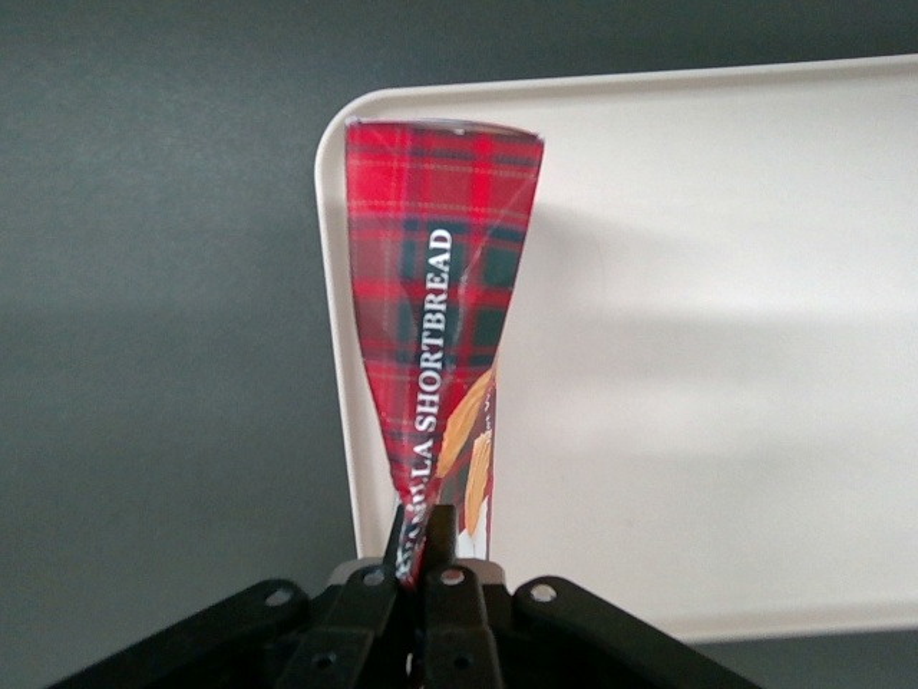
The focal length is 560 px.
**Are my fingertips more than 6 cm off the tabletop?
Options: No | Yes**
Yes

